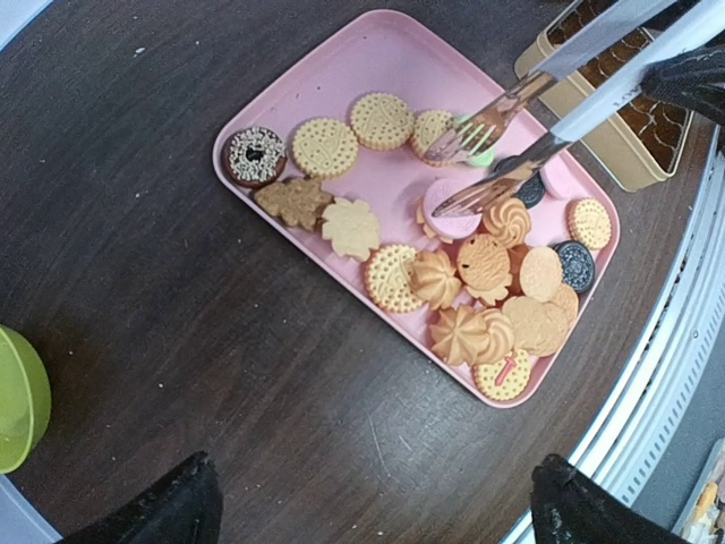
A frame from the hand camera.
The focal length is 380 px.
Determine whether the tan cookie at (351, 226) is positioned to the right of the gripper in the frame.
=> No
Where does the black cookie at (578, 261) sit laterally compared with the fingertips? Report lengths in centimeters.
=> Right 16.8 centimeters
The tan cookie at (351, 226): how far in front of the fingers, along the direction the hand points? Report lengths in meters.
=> Roughly 0.183 meters
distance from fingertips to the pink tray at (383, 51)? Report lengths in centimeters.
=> Roughly 31.7 centimeters
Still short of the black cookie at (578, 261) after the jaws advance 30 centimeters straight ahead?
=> No
